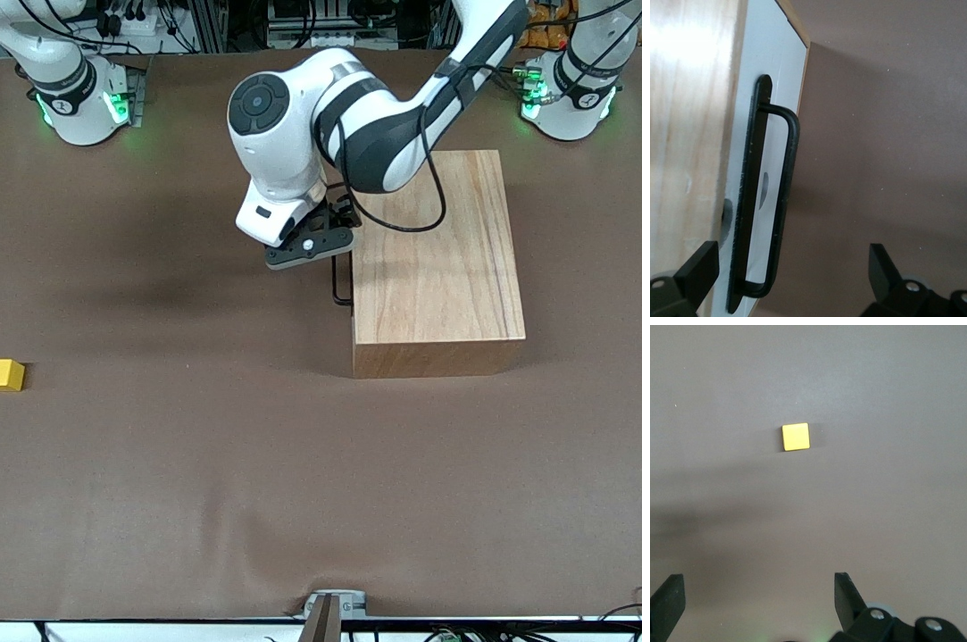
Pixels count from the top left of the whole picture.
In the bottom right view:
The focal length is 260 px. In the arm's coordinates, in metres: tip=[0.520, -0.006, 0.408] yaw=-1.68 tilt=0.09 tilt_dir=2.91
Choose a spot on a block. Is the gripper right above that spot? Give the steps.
Block: pixel (794, 436)
Where the gripper would land: (771, 472)
Gap right in the picture ≈ 0.050 m
Gap up in the picture ≈ 0.080 m
Picture right, in the arm's axes = (cos(yaw), sin(yaw)) = (cos(-1.68), sin(-1.68)) = (-0.109, -0.994)
Picture up, in the arm's axes = (-sin(yaw), cos(yaw)) = (0.994, -0.109)
Move = gap right × picture right + gap up × picture up = 0.050 × (-0.109, -0.994) + 0.080 × (0.994, -0.109) = (0.074, -0.058) m
Target = tip + move = (0.520, -0.006) + (0.074, -0.058) = (0.594, -0.064) m
Distance to move = √(0.074² + (-0.058)²) = 0.094 m
Lined up (within 0.02 m)? 0.094 ≥ 0.02, so no
